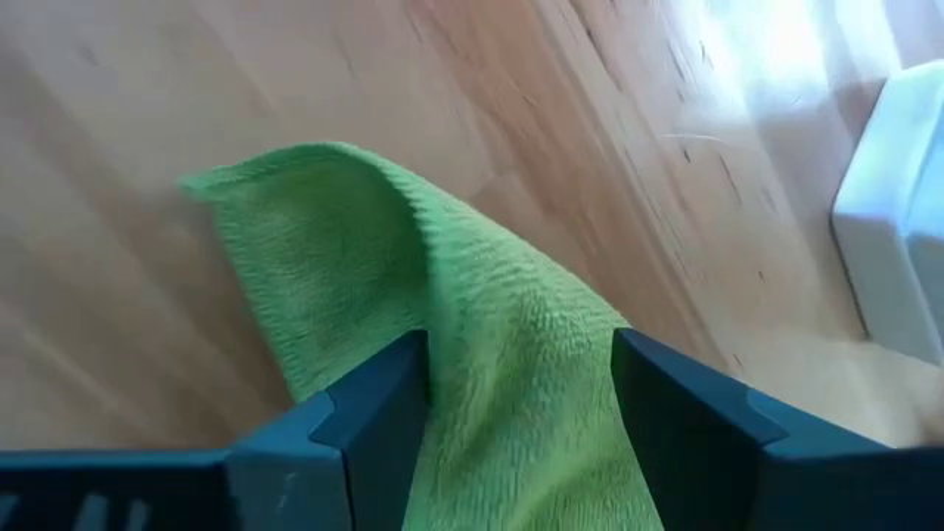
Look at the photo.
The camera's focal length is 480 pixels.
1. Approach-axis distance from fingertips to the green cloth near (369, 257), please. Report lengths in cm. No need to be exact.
2 cm
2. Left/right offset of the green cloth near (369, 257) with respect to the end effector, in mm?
Left: 38 mm
